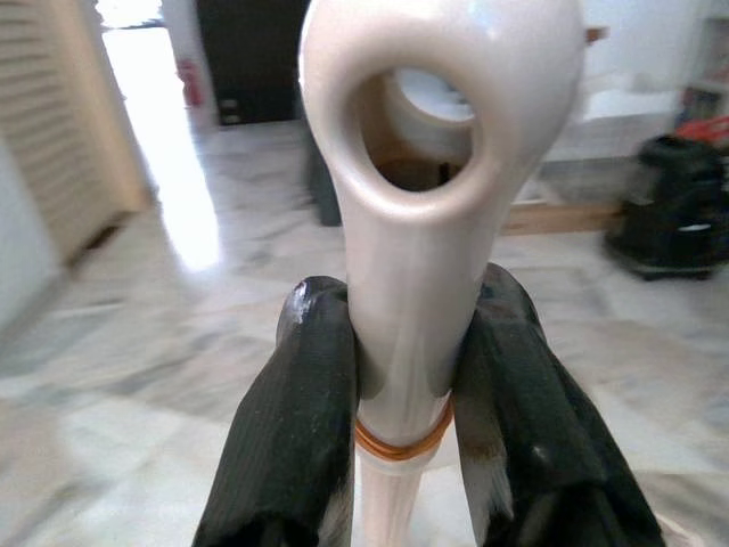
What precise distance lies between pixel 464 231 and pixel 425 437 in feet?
0.188

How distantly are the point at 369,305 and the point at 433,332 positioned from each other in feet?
0.036

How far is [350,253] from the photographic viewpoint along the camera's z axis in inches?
2.74

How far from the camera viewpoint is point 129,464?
0.964 metres

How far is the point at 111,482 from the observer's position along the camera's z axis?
933 millimetres

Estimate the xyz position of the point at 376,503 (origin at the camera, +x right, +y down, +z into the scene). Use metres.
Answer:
(0.002, 0.064, 0.129)

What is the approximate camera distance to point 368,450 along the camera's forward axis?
10.4cm

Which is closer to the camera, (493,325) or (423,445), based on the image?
(493,325)

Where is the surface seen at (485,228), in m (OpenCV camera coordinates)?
(0.016, -0.006, 0.062)

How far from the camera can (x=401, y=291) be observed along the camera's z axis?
68mm

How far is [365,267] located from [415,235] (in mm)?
11

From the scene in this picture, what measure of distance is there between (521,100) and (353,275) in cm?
3.4

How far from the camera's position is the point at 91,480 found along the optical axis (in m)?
0.941

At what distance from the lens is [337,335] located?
77 millimetres

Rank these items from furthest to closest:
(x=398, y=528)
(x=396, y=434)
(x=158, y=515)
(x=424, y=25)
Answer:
(x=158, y=515) → (x=398, y=528) → (x=396, y=434) → (x=424, y=25)

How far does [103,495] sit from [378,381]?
42.05 inches

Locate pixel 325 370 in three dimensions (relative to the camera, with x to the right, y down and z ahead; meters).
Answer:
(-0.006, 0.015, 0.069)

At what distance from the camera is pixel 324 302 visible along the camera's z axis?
0.085 metres

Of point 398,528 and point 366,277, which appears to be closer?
point 366,277

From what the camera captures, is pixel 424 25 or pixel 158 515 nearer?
pixel 424 25

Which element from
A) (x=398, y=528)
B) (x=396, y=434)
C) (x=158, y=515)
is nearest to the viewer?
(x=396, y=434)

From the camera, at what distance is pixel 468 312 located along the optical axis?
7.4cm

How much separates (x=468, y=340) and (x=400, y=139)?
0.124 feet
